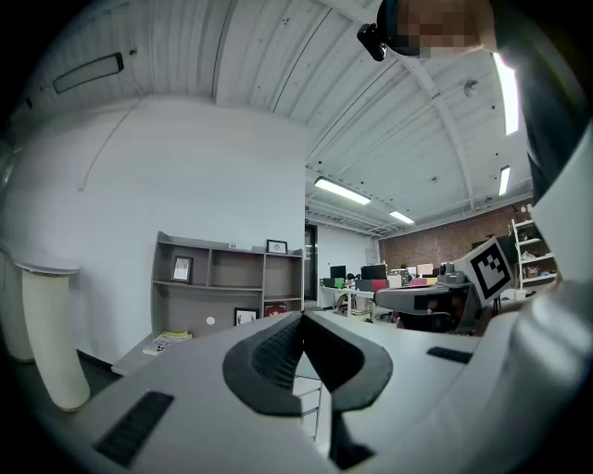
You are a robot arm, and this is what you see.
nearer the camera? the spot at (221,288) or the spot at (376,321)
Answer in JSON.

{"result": "spot at (221,288)"}

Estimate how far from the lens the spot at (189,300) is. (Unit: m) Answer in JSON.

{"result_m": 0.68}

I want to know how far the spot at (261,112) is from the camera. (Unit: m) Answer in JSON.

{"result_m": 1.21}

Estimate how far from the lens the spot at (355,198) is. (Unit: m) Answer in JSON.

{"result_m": 2.36}

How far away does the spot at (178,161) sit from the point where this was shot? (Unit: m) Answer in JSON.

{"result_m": 0.77}

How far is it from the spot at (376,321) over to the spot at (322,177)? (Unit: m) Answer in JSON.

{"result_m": 3.21}

